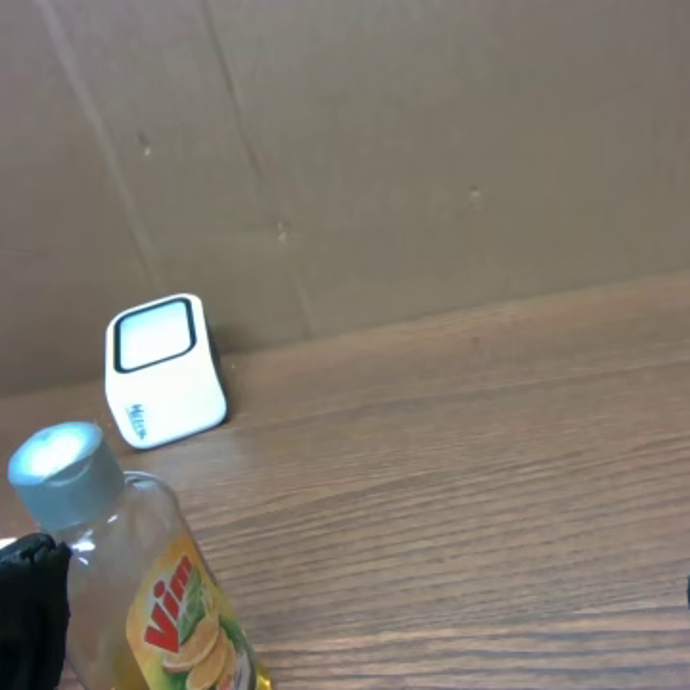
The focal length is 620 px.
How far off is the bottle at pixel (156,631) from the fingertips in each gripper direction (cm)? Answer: Left 8.6 centimetres, down 11.5 centimetres, forward 8.5 centimetres.
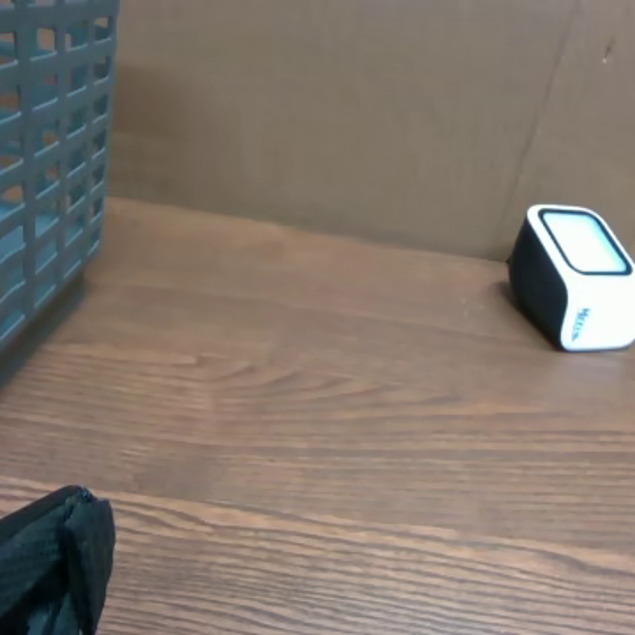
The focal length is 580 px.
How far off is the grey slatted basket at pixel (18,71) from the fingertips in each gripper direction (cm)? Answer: Left 16.3 centimetres, up 6.0 centimetres, forward 21.1 centimetres.
